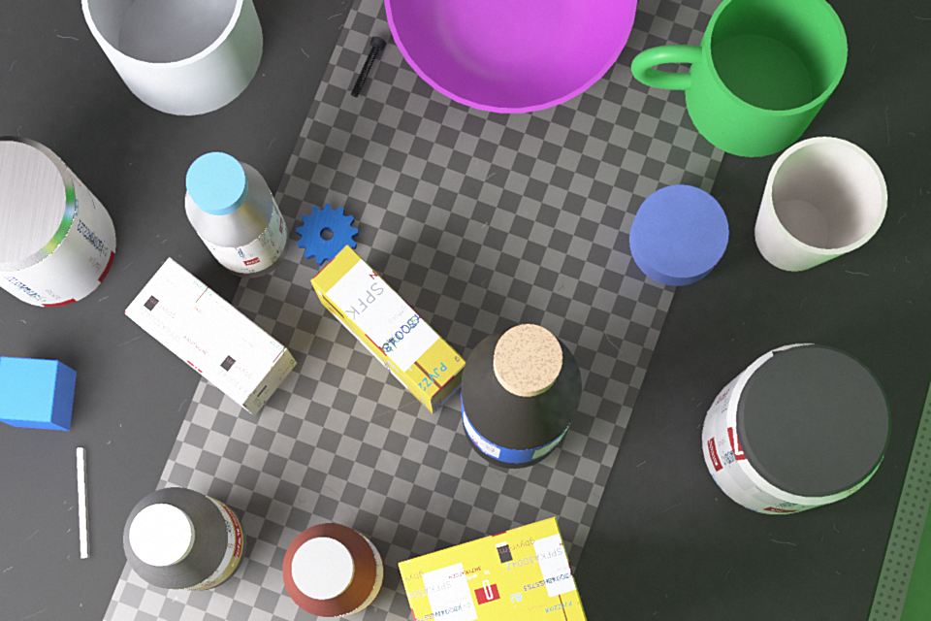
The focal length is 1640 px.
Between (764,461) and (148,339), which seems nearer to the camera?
(764,461)

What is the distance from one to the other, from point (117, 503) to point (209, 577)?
0.11 m

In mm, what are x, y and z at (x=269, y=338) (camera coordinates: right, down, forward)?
(-108, 15, 899)

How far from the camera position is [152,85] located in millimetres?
930

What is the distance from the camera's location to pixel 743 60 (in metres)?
0.98

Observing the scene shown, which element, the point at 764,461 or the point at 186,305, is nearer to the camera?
the point at 764,461

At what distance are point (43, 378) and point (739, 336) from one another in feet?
1.31

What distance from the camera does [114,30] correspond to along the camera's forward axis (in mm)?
975

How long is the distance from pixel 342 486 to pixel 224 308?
12.6 cm

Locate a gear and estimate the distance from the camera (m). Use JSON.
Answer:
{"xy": [319, 226], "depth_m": 0.960}

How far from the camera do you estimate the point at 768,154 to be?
97.4 cm

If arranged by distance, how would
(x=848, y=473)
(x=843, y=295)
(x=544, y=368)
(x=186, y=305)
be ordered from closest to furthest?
(x=544, y=368), (x=848, y=473), (x=186, y=305), (x=843, y=295)

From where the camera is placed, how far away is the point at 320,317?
958 millimetres

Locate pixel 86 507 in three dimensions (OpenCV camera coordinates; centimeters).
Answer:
(-21.7, 11.3, 93.7)

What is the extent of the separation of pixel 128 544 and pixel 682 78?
0.41 metres

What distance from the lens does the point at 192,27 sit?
3.239 ft

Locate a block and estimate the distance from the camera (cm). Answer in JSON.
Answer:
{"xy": [36, 393], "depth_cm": 90.7}

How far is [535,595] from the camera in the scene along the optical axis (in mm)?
726

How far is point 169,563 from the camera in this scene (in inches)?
31.88
